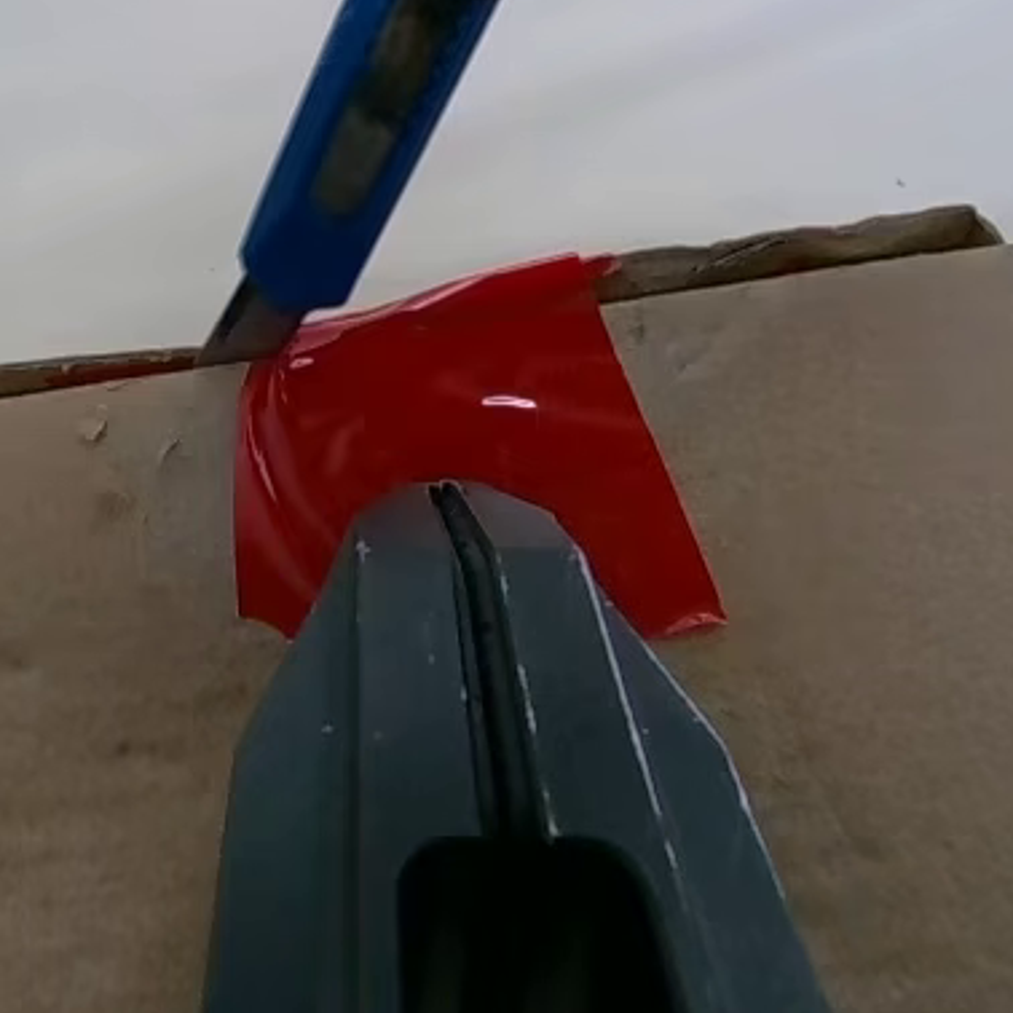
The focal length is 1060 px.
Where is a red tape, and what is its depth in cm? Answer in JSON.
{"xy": [448, 419], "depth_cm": 11.6}
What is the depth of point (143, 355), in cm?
13.1
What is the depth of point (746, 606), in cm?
9.7
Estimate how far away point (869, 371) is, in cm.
11.5
